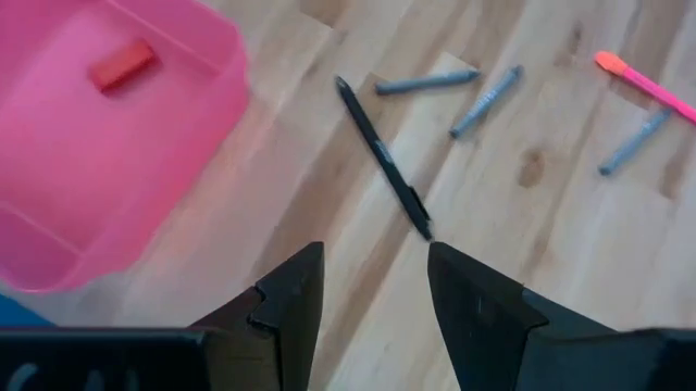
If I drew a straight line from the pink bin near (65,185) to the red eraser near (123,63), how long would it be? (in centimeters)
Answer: 10.0 centimeters
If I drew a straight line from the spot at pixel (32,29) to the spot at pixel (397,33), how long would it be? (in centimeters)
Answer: 28.9 centimeters
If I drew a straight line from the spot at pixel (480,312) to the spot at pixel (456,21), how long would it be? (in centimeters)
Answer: 29.6 centimeters
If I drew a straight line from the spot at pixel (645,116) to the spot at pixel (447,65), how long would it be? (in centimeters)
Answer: 17.5 centimeters
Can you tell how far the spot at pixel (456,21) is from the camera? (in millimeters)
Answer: 302 millimeters
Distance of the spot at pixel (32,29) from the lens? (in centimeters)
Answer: 27.3 centimeters
